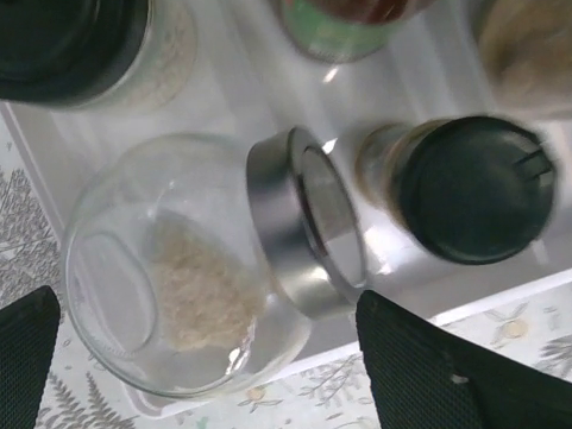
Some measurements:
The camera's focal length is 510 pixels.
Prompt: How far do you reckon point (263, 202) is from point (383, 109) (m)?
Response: I'd say 0.11 meters.

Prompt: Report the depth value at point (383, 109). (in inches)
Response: The depth is 10 inches.

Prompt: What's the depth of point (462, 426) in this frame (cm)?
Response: Somewhere near 9 centimeters.

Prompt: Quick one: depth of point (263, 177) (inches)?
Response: It's about 6 inches away.

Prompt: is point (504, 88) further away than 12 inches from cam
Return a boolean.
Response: False

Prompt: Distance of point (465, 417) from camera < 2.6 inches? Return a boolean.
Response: False

